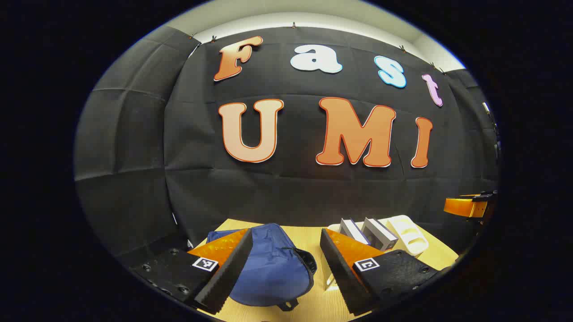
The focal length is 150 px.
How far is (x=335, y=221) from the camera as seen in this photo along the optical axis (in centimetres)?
67.4

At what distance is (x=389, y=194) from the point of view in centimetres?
60.4

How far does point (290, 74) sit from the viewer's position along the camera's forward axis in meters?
0.501

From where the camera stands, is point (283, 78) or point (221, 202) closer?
point (283, 78)

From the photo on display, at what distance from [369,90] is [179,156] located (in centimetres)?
94.7

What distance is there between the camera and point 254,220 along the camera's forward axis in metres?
0.724

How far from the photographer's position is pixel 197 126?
58.2 centimetres

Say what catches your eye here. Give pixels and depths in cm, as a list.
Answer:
- wooden table [308,239]: 56.5 cm
- blue schoolbag [271,264]: 32.8 cm

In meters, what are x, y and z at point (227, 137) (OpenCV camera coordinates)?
(-0.268, -0.136, 0.606)

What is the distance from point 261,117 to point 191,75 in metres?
0.508

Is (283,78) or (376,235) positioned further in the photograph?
(283,78)

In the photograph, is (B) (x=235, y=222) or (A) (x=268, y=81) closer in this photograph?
(A) (x=268, y=81)

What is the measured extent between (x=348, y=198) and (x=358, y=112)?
1.477 feet

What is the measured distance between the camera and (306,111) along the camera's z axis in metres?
0.537

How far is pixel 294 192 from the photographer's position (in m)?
0.646

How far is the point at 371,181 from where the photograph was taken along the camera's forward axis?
594 mm

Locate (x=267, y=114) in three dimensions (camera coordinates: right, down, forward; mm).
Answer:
(-77, -229, 553)

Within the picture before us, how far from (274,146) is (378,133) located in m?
0.459
